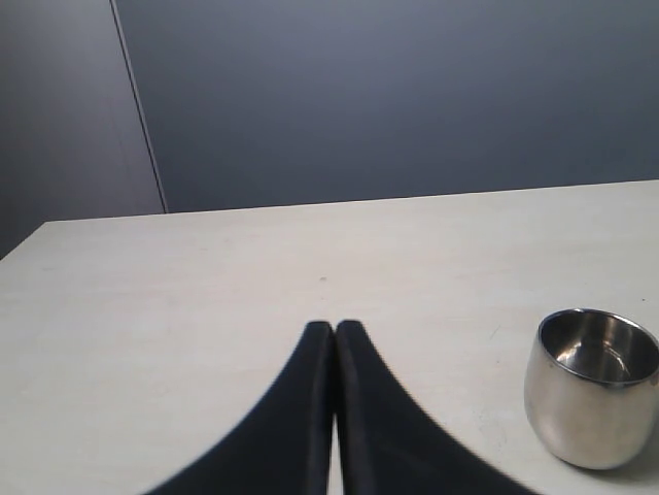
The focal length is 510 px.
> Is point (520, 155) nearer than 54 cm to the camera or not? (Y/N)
N
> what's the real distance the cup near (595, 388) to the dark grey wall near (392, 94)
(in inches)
They're about 27.3 in apart.
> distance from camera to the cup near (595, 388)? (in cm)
29.9 cm.
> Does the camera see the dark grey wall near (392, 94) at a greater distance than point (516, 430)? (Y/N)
Y
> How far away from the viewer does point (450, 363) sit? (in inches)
About 16.8 in.
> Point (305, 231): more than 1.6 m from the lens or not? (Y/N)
N
